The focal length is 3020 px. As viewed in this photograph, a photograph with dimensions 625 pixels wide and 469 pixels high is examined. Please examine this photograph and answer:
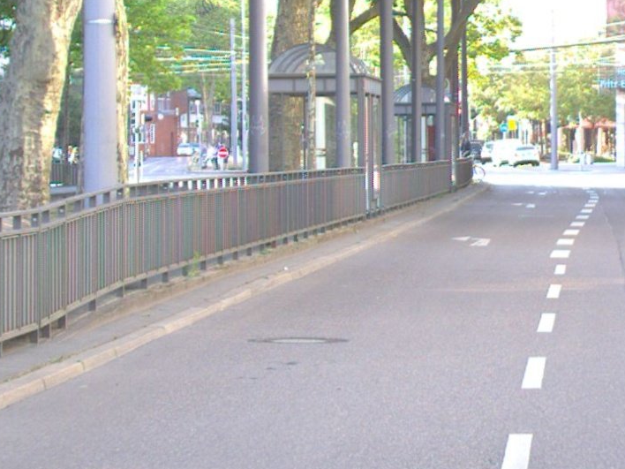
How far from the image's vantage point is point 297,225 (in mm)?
38587

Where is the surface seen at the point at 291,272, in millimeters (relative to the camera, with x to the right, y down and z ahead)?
(-233, 420, 33535)

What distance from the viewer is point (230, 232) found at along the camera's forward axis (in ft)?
104

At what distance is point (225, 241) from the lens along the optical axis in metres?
31.4

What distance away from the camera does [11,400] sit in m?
17.1

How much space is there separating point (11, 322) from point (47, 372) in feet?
3.42

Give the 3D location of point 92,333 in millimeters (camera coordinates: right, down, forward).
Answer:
(-1641, 731, 22671)

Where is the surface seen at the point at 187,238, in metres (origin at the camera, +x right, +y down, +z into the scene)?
(-1.17, 0.04, 28.54)

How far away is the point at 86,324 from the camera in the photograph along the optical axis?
75.9 feet

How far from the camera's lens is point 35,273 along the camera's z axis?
2116 centimetres

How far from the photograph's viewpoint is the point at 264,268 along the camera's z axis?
33.2 metres

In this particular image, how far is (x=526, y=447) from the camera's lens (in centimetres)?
1501

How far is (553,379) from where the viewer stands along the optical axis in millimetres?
19397
